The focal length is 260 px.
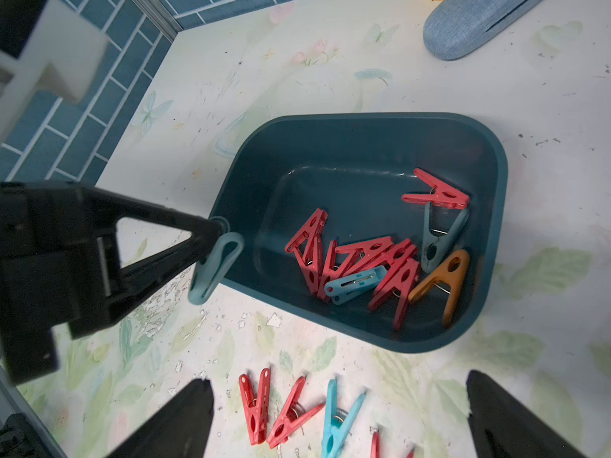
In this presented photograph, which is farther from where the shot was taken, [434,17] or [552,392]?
[434,17]

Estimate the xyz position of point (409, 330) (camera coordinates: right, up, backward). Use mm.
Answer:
(86, -78, -207)

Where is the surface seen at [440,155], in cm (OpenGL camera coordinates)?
(12.0, 6.0, -22.4)

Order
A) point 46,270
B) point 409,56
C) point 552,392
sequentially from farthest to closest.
point 409,56, point 552,392, point 46,270

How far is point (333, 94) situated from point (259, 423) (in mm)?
358

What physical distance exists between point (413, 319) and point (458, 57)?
26.4 centimetres

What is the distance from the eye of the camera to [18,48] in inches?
4.51

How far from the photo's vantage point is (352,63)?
0.36 metres

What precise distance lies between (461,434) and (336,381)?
99mm

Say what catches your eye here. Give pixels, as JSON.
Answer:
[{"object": "pale teal clothespin", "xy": [202, 287]}]

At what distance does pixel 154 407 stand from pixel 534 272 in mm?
399

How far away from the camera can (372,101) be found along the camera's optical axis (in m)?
0.32

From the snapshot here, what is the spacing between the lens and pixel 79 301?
0.379 ft

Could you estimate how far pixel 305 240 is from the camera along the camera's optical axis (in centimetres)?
28.8

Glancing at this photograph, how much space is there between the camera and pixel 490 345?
0.600 ft

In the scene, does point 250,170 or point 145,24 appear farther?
point 145,24

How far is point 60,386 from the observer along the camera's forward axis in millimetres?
403

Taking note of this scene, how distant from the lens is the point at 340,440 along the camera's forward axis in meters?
0.20
